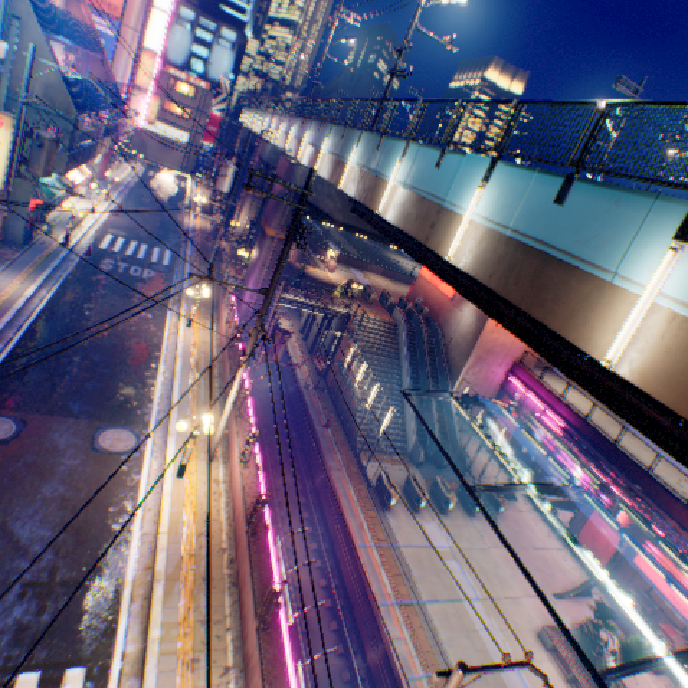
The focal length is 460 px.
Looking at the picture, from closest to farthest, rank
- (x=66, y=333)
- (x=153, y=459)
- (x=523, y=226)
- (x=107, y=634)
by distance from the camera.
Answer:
(x=523, y=226) < (x=107, y=634) < (x=153, y=459) < (x=66, y=333)

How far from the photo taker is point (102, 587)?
11486 mm

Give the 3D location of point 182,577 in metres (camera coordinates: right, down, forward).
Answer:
(-3.86, 5.60, 12.09)

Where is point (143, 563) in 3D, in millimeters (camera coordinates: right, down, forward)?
(-4877, 5325, 12313)

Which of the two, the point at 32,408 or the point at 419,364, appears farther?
the point at 419,364

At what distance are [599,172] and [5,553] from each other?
47.9ft

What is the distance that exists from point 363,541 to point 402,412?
1149cm

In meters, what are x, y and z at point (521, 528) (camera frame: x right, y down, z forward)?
(11.38, 11.53, 29.49)

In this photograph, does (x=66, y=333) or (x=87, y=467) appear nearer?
(x=87, y=467)

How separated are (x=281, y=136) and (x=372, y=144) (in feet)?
69.9

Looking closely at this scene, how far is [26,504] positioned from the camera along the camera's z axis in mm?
12666

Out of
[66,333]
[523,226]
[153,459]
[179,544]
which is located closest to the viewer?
[523,226]

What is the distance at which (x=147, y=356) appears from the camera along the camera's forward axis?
813 inches

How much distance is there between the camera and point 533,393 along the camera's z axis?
3396cm

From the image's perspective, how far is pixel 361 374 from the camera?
31724 mm

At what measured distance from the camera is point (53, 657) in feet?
32.9

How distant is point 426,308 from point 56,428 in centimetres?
3118

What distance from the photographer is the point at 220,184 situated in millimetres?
26913

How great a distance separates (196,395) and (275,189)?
598 inches

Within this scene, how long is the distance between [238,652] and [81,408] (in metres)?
9.65

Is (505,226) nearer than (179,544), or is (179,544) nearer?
(505,226)

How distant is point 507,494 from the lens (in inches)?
1249

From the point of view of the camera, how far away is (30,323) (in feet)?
64.8
